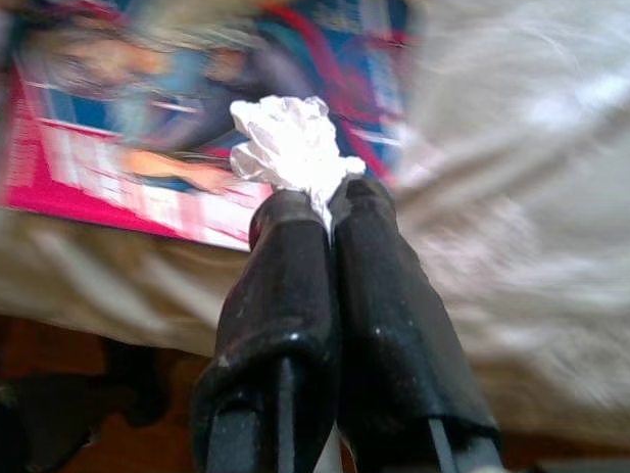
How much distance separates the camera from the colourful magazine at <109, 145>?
The colourful magazine at <109, 145> sits 0.217 metres from the camera.
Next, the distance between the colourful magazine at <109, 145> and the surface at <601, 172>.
The estimated distance from the surface at <601, 172> to the colourful magazine at <109, 145> is 0.266 metres.
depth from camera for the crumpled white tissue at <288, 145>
The estimated depth of the crumpled white tissue at <288, 145> from the camera is 0.096 metres.
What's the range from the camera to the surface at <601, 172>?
The depth of the surface at <601, 172> is 0.221 metres.
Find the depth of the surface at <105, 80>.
Measured from the camera, the surface at <105, 80> is 0.214 metres away.
